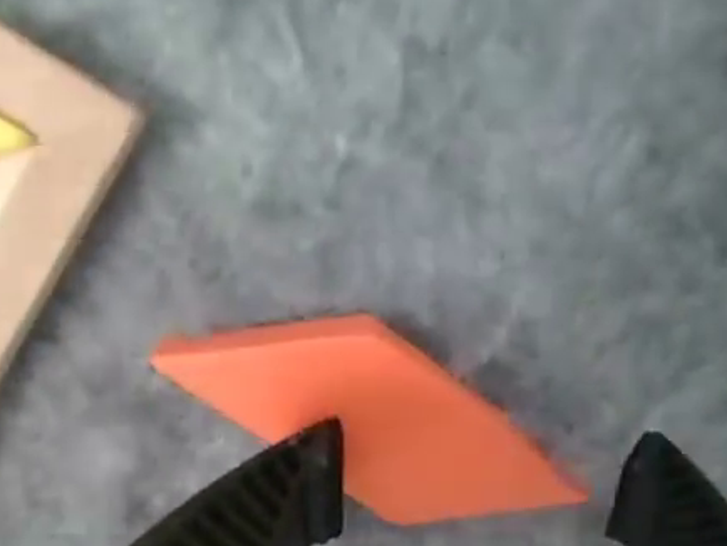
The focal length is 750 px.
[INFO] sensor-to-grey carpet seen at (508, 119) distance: 4.7 inches
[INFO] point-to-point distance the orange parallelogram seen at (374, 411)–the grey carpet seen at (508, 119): 2.0 inches
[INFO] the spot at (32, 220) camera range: 4.2 inches
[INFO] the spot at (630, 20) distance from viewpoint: 4.7 inches
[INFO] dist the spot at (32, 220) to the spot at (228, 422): 1.7 inches
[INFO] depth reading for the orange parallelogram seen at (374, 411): 4.7 inches
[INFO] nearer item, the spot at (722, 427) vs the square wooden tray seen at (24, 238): the square wooden tray seen at (24, 238)
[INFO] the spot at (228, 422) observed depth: 4.9 inches
